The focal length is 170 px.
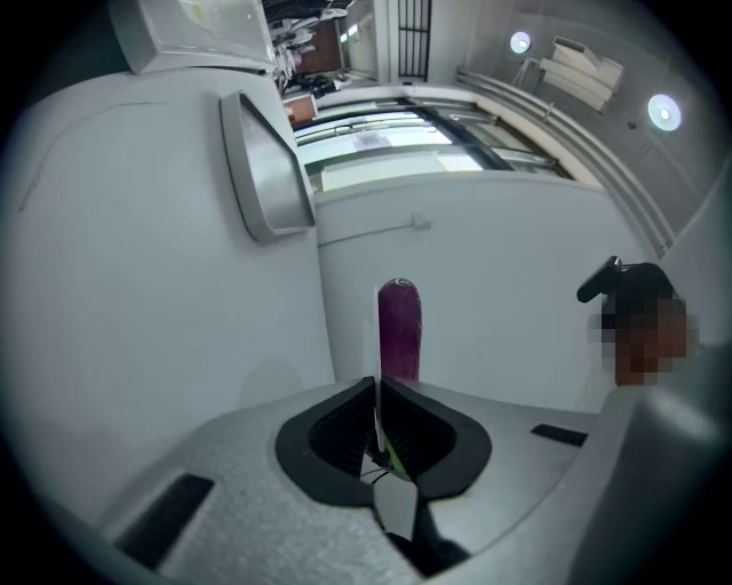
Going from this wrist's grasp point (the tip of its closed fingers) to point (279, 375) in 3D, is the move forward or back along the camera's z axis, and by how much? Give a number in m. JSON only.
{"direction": "forward", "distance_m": 0.098}

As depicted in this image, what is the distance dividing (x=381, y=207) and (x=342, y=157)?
1449 millimetres

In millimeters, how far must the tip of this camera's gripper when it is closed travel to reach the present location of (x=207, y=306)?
159

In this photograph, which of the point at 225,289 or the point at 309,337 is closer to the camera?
the point at 225,289

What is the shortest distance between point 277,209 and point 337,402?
1.116 ft

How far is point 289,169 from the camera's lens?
386mm

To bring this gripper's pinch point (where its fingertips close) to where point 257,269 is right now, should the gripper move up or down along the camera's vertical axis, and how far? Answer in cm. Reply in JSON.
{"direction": "up", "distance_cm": 8.5}

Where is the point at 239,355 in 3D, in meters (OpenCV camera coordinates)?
(-0.133, 0.067, 0.148)

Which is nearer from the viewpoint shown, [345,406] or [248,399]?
[345,406]

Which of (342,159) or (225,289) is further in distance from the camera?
(342,159)

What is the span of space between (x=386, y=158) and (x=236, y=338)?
2068 millimetres

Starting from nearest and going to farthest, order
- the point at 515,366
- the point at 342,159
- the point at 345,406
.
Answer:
1. the point at 345,406
2. the point at 515,366
3. the point at 342,159

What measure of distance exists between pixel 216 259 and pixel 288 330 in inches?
6.40

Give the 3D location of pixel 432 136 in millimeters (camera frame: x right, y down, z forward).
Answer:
(829, -2016, 1709)

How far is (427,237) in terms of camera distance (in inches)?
29.17

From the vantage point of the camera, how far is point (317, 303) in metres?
0.491

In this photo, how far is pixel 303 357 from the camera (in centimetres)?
30.1

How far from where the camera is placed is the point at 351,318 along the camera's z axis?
67.9 centimetres

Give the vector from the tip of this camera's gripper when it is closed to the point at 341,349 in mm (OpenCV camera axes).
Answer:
(-116, 174, 547)

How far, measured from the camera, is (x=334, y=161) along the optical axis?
5.396 feet

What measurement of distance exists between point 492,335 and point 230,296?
2.716 ft

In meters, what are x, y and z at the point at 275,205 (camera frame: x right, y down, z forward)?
(-0.175, -0.162, 0.279)

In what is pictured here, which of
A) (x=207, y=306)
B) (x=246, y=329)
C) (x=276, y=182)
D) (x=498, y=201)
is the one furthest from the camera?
(x=498, y=201)

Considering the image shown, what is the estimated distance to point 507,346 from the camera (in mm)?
602

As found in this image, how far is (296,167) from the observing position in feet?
1.469

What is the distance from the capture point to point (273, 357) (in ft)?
0.684

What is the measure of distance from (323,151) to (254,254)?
229.7 cm
